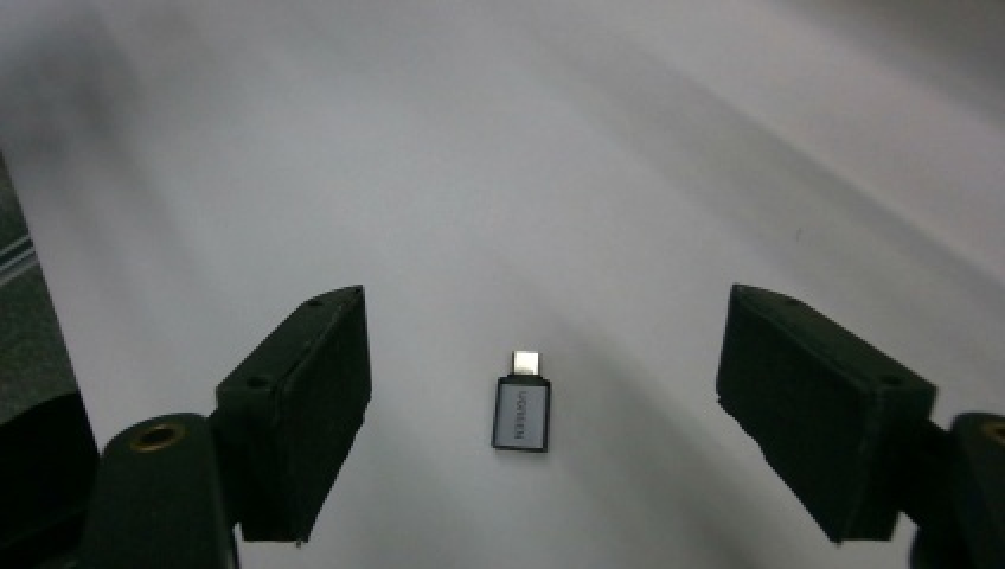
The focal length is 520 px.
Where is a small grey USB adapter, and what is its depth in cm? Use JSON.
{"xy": [522, 390], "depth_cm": 13.9}
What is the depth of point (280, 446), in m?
0.065
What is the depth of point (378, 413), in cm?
14.4
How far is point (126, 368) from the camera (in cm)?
16.1
